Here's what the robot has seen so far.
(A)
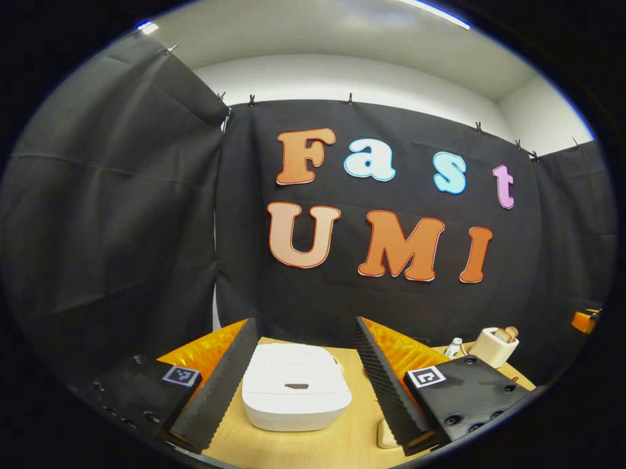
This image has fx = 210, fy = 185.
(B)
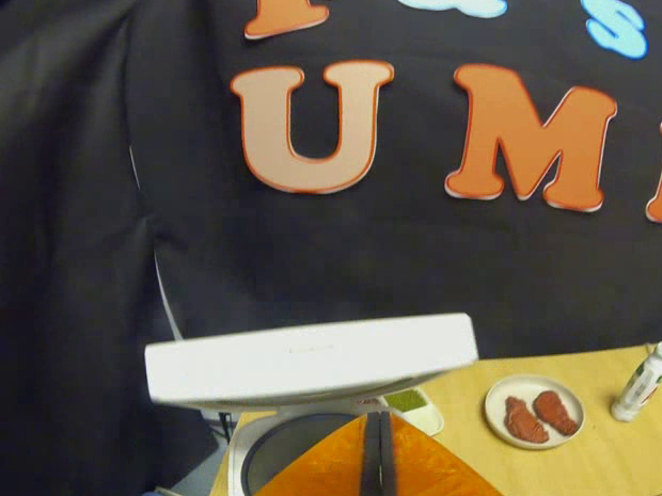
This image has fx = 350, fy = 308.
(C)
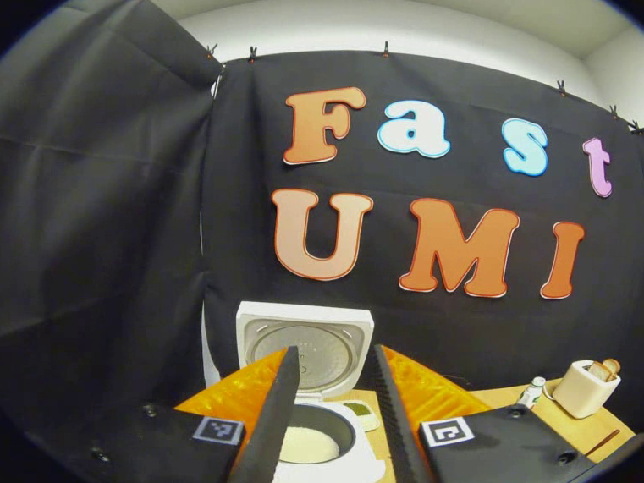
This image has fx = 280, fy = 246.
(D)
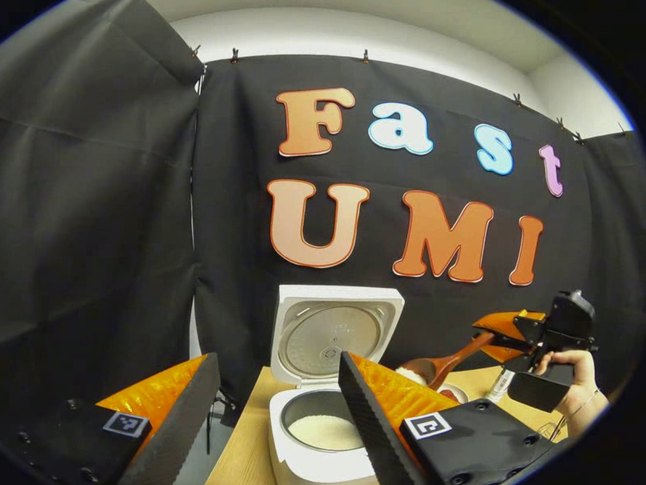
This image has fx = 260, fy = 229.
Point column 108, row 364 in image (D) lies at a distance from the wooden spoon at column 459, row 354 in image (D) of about 768 mm.
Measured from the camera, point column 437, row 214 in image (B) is 669 mm away.
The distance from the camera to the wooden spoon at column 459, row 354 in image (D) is 325 mm.
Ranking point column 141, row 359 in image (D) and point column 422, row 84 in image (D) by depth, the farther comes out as point column 422, row 84 in image (D).
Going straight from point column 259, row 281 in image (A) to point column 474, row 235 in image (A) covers 1121 mm.
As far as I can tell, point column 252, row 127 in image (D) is 841 mm from the camera.
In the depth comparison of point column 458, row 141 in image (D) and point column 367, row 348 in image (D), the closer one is point column 367, row 348 in image (D).
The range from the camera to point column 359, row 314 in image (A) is 893 mm.
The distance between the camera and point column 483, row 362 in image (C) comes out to 743 mm.
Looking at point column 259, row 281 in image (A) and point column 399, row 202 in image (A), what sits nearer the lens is point column 399, row 202 in image (A).
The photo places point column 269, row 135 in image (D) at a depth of 833 mm.
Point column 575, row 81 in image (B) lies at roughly 489 mm from the camera.
